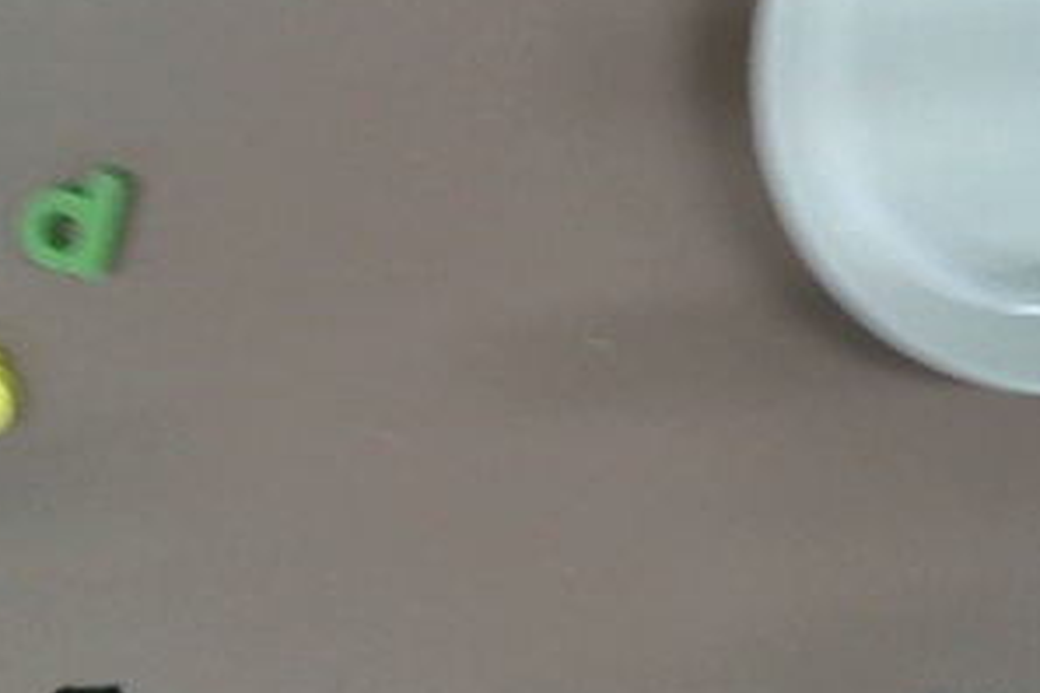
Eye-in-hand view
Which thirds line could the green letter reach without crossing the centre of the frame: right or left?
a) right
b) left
b) left
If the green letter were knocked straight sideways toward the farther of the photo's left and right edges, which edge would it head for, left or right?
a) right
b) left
a) right
